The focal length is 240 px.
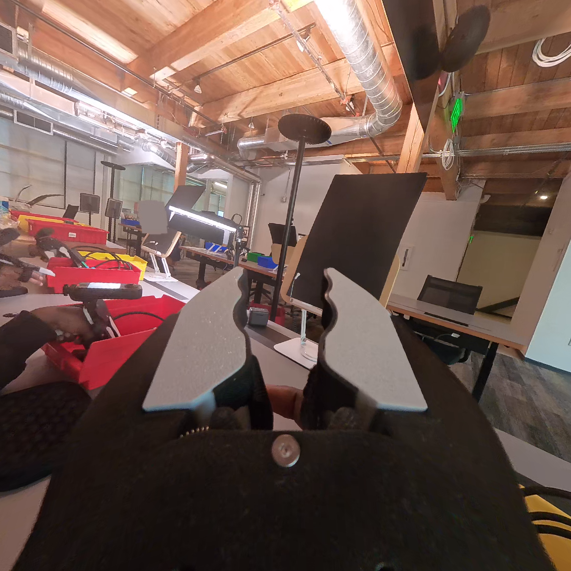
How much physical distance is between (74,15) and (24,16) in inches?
21.53

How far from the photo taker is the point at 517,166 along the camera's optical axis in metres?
4.704

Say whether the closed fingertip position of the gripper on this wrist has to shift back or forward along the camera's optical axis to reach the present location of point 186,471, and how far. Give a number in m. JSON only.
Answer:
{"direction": "back", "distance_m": 0.098}

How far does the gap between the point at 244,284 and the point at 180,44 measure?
4.439m

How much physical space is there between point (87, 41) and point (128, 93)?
733 mm

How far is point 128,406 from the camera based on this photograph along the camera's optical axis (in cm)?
6.1

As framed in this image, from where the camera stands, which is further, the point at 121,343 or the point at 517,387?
the point at 517,387

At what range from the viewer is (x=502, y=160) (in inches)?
190.28

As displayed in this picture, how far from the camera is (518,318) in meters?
4.177

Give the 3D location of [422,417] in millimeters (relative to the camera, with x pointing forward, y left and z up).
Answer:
(60, -34, -33)

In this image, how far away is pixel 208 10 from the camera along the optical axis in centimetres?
269.3

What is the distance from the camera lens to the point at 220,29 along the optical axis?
101.68 inches

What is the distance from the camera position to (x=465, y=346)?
4.970 ft

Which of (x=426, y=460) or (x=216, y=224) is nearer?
(x=426, y=460)

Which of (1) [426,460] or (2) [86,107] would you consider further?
(2) [86,107]

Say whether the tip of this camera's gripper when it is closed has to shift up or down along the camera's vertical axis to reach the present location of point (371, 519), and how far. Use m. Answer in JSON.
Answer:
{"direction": "down", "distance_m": 0.048}

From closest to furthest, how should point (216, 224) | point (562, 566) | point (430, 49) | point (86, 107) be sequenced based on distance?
point (562, 566)
point (216, 224)
point (430, 49)
point (86, 107)

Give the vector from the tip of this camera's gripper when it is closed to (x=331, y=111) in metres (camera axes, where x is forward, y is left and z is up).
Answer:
(4.094, -0.808, 3.073)

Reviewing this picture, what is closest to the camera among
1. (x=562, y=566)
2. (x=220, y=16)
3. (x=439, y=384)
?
(x=439, y=384)

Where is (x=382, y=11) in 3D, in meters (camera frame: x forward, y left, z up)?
(2.222, -0.903, 2.541)

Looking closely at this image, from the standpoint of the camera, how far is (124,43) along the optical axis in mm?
3546

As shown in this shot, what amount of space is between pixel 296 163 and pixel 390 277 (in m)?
1.556

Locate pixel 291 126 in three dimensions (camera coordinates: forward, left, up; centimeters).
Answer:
(179.2, -4.3, 118.7)

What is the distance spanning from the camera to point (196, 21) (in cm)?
283.7

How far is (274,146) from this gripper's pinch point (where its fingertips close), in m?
4.746

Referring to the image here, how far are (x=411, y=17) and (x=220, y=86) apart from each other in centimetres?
369.9

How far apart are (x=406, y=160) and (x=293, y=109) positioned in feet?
8.727
